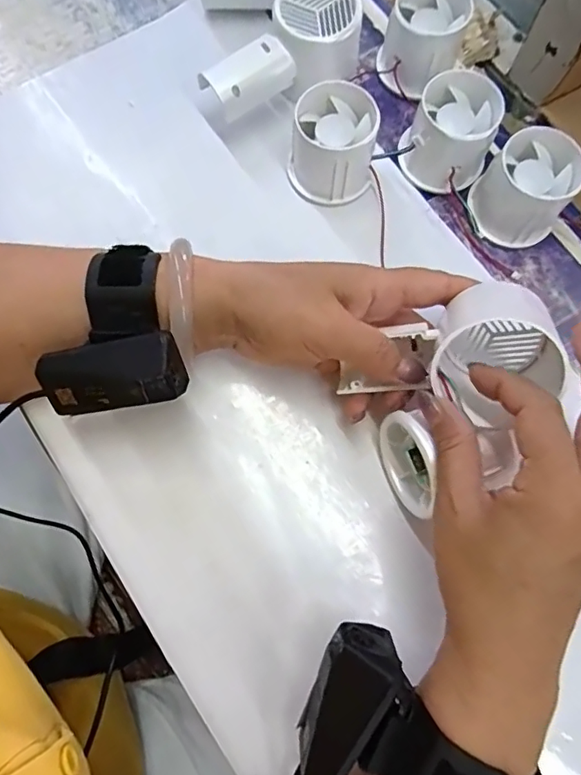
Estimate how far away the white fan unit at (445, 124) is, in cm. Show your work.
Edges: (473, 70), (424, 191)
Actual size: about 8.5 cm
Size in pixels = sqrt((473 - 424)^2 + (191 - 70)^2) = 131 px
Focal length: about 540 px
Distance from the camera = focal length * actual size / size in pixels = 540 * 8.5 / 131 = 35.0 cm
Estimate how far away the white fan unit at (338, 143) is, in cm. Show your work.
Edges: (333, 79), (333, 206)
Actual size: about 8.1 cm
Size in pixels = 206 - 79 = 127 px
Distance from the camera = focal length * actual size / size in pixels = 540 * 8.1 / 127 = 34.4 cm
